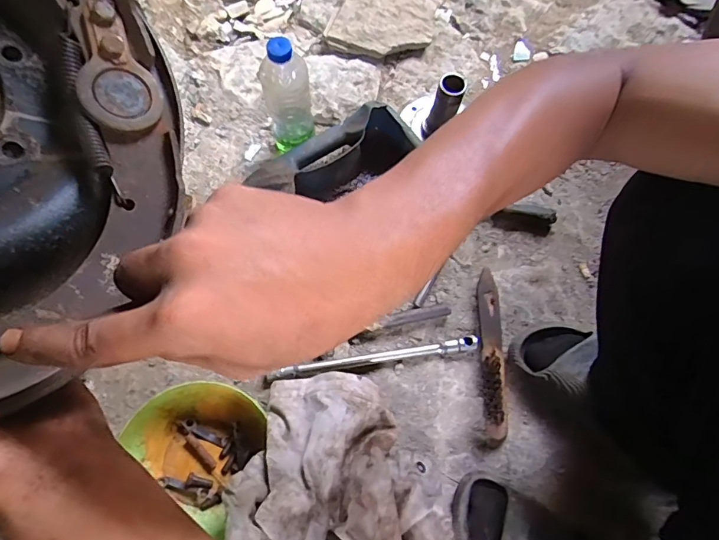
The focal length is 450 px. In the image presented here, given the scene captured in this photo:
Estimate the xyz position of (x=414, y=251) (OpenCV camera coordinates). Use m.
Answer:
(0.025, -0.008, 0.207)

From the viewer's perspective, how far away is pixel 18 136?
0.825 feet

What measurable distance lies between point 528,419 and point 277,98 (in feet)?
1.854

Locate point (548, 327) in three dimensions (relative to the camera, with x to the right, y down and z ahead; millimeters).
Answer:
(269, 81, 644)

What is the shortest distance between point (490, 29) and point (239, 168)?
52.9 centimetres

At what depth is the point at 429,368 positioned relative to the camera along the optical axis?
653mm

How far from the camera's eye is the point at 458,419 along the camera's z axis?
63.2 cm

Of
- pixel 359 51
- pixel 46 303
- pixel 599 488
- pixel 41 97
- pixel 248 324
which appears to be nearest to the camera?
pixel 248 324

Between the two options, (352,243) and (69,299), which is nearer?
(352,243)

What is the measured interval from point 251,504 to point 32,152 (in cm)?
40.0

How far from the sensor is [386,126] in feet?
2.296

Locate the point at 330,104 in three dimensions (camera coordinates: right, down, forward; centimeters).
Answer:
(-5.1, -29.0, 79.0)

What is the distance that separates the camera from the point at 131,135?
26.1 cm

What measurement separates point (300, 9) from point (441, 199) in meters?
0.834

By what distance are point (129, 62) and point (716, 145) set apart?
331 mm

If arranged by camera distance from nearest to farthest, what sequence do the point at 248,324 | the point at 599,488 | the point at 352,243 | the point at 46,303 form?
the point at 248,324
the point at 352,243
the point at 46,303
the point at 599,488

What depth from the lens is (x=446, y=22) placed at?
2.815 feet

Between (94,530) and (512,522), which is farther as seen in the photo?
(512,522)

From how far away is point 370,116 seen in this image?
70.2 cm

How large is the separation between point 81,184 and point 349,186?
0.530 meters

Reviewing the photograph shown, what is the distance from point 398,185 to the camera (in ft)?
0.737

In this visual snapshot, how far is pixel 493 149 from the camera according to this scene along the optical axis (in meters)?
0.249

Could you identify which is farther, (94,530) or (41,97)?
(41,97)
